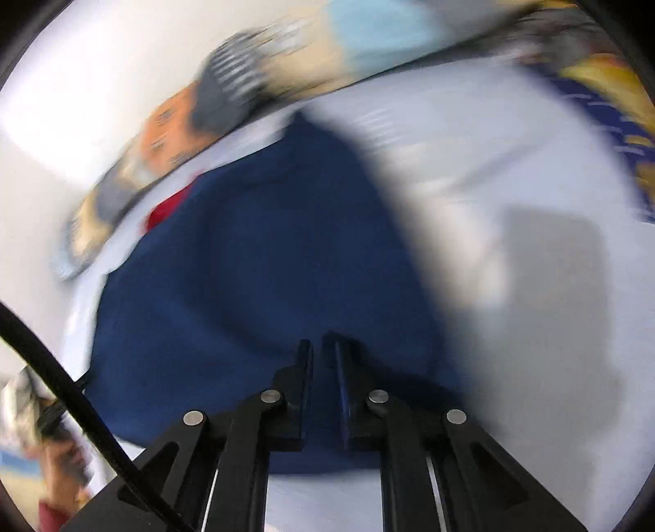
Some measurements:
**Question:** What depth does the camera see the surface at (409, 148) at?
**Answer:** about 17.0 centimeters

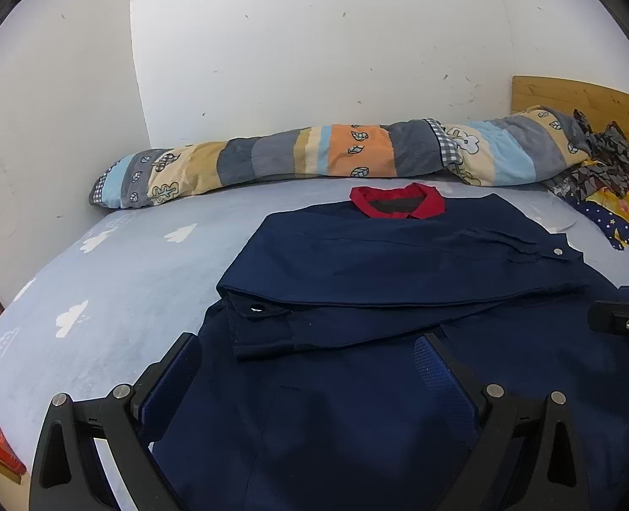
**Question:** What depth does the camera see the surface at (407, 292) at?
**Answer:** about 26.2 centimeters

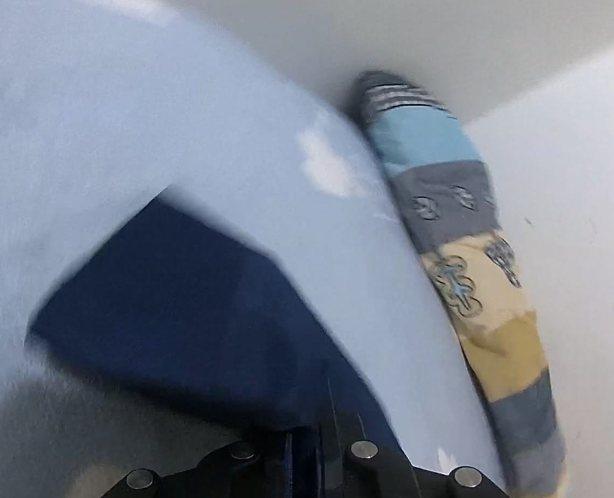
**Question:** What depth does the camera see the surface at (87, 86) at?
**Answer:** about 13.6 centimeters

